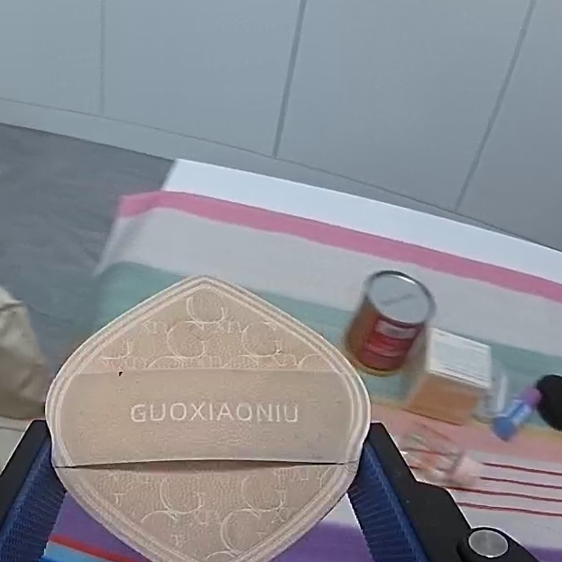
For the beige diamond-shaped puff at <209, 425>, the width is 2.4 inches.
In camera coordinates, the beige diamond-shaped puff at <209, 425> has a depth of 4.4 inches.
